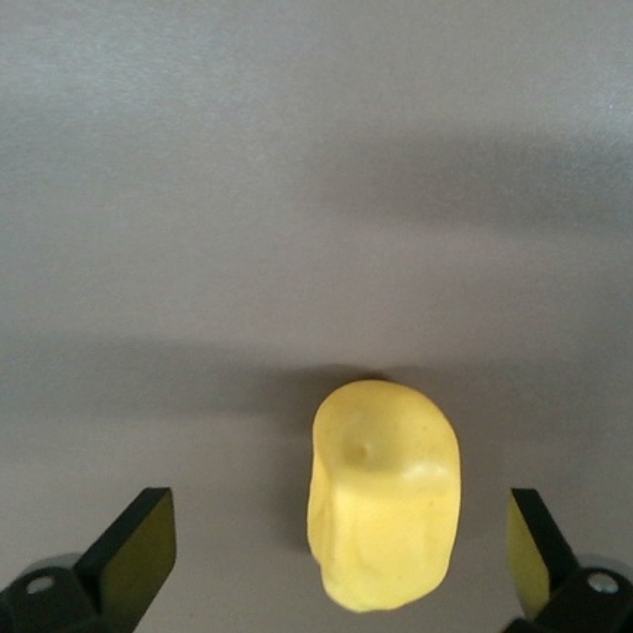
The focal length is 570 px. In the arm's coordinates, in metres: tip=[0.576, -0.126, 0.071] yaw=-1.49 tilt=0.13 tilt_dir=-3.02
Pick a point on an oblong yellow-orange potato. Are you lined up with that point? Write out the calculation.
Oblong yellow-orange potato: pixel (383, 503)
Spot straight below the gripper: (346, 474)
Error right in the picture: about 0.012 m
Error up in the picture: about -0.009 m
Picture right, in the arm's axes = (cos(yaw), sin(yaw)) = (cos(-1.49), sin(-1.49)) = (0.081, -0.997)
Picture up, in the arm's axes = (-sin(yaw), cos(yaw)) = (0.997, 0.081)
Move = error right * picture right + error up * picture up = 0.012 * (0.081, -0.997) + (-0.009) * (0.997, 0.081) = (-0.008, -0.013) m
New position = tip + move = (0.576, -0.126) + (-0.008, -0.013) = (0.568, -0.139) m
Length of the move = sqrt((-0.008)^2 + (-0.013)^2) = 0.015 m
Lined up (within 0.02 m)? 0.015 < 0.02, so yes
